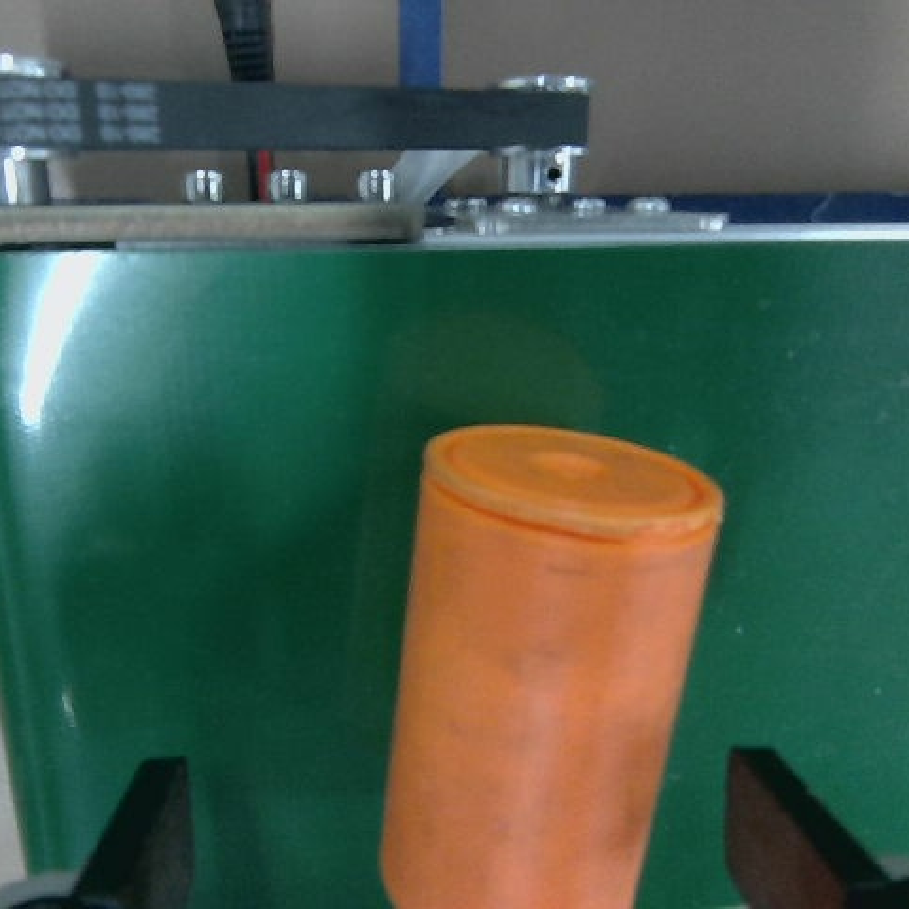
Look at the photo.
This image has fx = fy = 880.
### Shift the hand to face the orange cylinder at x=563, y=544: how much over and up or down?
right: 0.013 m, then up: 0.049 m

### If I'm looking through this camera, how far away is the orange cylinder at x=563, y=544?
0.124 m

